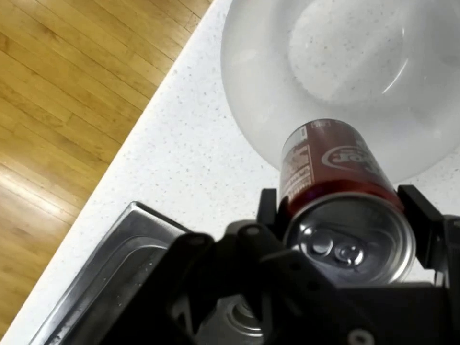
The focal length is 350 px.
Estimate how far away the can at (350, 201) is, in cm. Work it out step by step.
Real size ≈ 4.6 cm
Edge pixels: (281, 208), (397, 197)
Apparent size = √((397 - 281)² + (208 - 197)²) = 117 px
Depth = focal length × real size / apparent size = 350 × 4.6 / 117 = 13.8 cm
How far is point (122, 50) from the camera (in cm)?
118.1
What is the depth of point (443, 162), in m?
0.375
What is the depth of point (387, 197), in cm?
13.7
